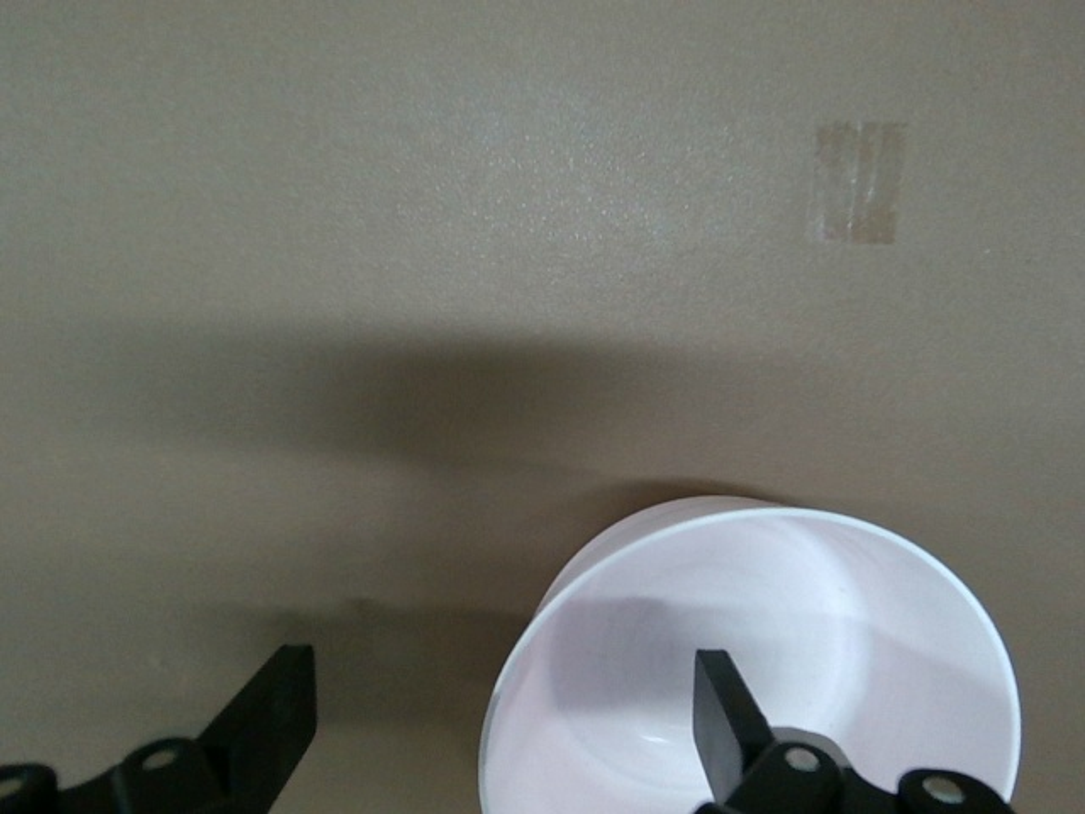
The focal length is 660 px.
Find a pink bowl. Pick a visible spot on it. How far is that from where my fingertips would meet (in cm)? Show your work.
Where the fingertips would meet: at (506, 662), depth ~ 16.4 cm
Pink bowl: at (848, 611), depth ~ 18.2 cm
Ahead = object depth - fingertip depth = 18.2 - 16.4 = 1.8 cm
Right of the fingertips ~ 9.4 cm
Down from the fingertips ~ -0.7 cm
Distance = sqrt(ahead**2 + right**2 + down**2) = sqrt(1.8**2 + 9.4**2 + (-0.7)**2) = 9.6 cm
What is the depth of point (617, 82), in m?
0.159
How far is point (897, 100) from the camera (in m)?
0.163
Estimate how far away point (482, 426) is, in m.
0.172
